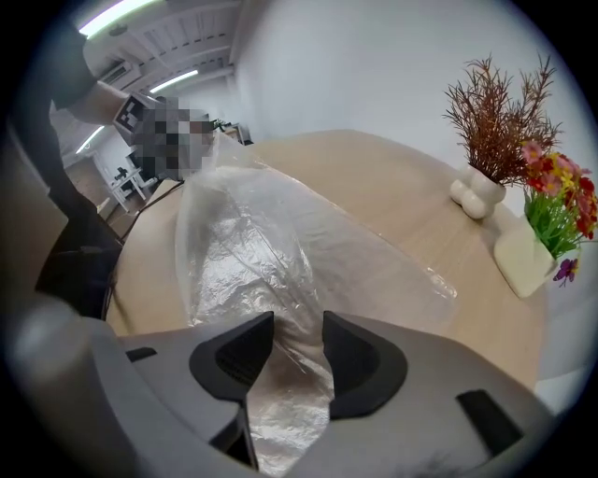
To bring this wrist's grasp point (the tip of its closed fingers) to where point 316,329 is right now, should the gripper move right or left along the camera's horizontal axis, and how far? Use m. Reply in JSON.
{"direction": "right", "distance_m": 0.020}

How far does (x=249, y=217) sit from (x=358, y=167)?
269 millimetres

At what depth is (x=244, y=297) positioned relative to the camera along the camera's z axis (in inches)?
4.76

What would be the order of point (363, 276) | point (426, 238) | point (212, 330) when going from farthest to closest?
1. point (426, 238)
2. point (363, 276)
3. point (212, 330)

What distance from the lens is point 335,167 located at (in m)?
0.29

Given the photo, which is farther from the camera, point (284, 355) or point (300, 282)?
point (300, 282)

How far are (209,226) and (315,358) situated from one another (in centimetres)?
19.5

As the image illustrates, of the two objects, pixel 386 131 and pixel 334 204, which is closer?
pixel 334 204

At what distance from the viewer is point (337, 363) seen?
7.9 cm

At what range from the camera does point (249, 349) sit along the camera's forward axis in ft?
0.23

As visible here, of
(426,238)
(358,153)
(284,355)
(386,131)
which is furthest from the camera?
(386,131)

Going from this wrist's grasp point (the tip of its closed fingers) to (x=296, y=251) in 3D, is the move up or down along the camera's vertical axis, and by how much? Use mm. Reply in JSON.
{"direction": "up", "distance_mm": 41}

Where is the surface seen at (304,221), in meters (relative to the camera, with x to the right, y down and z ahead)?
(0.005, -0.024, 0.181)

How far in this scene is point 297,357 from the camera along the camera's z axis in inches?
3.45

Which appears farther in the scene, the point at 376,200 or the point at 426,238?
the point at 376,200

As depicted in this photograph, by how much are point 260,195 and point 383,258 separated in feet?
0.63

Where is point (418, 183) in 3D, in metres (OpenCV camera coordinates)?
(0.256, -0.124, 0.241)

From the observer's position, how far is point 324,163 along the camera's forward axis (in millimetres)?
313

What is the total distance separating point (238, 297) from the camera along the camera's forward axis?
0.12 metres

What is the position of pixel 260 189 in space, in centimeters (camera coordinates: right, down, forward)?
(-6.7, -8.5, 22.4)

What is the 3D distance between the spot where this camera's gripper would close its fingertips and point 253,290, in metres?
0.04

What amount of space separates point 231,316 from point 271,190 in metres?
0.18

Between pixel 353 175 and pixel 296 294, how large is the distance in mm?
259

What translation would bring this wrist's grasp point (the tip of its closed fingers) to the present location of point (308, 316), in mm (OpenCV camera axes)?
(14, 10, 2)

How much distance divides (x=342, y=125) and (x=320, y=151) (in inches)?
26.04

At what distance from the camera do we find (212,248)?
5.97 inches

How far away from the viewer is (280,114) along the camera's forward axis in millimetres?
1367
